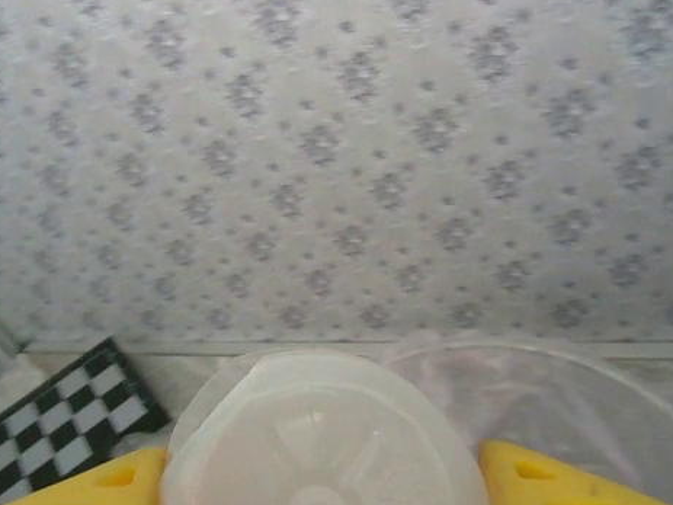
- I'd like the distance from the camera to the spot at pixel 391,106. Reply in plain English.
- About 53.0 cm.
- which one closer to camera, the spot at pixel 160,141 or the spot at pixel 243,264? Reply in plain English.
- It's the spot at pixel 160,141.
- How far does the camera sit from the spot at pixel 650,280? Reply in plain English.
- About 60.6 cm.
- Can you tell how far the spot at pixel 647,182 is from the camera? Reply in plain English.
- Maybe 53.1 cm.
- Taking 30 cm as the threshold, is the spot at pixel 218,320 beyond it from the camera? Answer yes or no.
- yes
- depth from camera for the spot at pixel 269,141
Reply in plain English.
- That's 58.5 cm.
